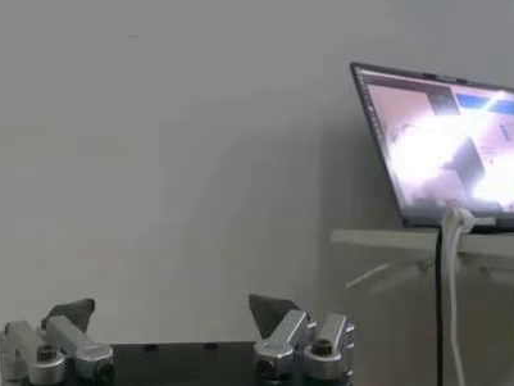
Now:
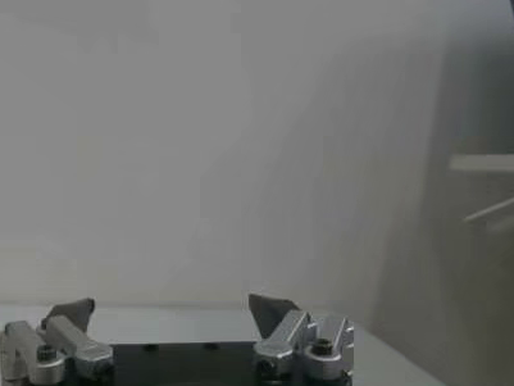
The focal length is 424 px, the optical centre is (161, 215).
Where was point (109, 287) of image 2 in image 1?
hidden
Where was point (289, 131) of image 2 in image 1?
[191, 214]
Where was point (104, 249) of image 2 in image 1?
hidden
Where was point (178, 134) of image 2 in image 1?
[88, 223]
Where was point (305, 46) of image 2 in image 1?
[199, 139]
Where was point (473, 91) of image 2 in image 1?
[350, 169]
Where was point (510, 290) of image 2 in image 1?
[407, 341]
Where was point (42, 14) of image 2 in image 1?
out of view
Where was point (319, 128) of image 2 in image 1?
[219, 209]
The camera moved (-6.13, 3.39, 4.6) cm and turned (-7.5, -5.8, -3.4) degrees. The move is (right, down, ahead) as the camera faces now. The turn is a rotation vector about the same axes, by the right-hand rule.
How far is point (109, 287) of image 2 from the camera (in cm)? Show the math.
In image 1: hidden, so can't triangulate
Depth by eye ≈ 55.3 cm
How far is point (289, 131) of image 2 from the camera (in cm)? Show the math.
In image 1: (191, 214)
Lens distortion: small
With the camera's turn undone = (191, 214) rotated by (7.5, 5.8, 3.4) degrees = (237, 161)
Parallax in x = 237 - 289 = -52 px
Pixels from centre = 237 - 161 = 76 px
Depth = (focal length · move right - pixels from centre · move ahead) / parallax = (424 · (-6.13) - 76 · 4.6) / (-52) = (-2599.12 - 349.6) / (-52) = -2948.72 / (-52) = 56.7 cm
